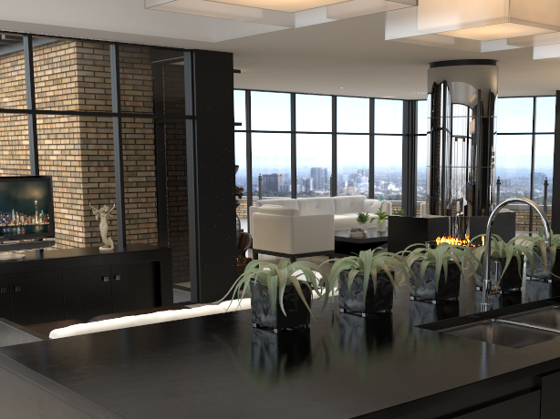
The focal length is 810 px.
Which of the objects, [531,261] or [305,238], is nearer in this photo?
[531,261]

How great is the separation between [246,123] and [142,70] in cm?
570

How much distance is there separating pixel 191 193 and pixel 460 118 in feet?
10.8

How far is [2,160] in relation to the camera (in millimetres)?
7673

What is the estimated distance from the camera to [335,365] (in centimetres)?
215

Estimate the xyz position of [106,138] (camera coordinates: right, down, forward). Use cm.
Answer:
(-172, -69, 828)

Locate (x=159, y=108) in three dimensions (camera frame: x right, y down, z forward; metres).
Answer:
(-1.25, -1.04, 8.62)

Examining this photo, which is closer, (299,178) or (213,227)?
(213,227)

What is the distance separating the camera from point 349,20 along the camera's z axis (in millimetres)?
6798

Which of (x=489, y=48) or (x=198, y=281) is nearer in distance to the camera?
(x=489, y=48)

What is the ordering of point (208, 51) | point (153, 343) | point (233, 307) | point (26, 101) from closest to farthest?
point (153, 343) < point (233, 307) < point (26, 101) < point (208, 51)

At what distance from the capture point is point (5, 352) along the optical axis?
2378 mm

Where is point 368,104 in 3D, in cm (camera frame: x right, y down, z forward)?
(173, -205, 1585)

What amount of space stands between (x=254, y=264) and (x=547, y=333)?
3.43 ft

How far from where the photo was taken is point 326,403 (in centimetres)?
182

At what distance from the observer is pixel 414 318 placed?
9.06ft

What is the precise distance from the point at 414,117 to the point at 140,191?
9153mm

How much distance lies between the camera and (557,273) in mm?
3554

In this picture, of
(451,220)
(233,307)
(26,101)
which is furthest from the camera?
(451,220)

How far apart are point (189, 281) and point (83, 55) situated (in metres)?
2.59

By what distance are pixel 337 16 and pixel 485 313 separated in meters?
1.18

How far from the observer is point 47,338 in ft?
13.1

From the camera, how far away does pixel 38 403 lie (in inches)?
84.4
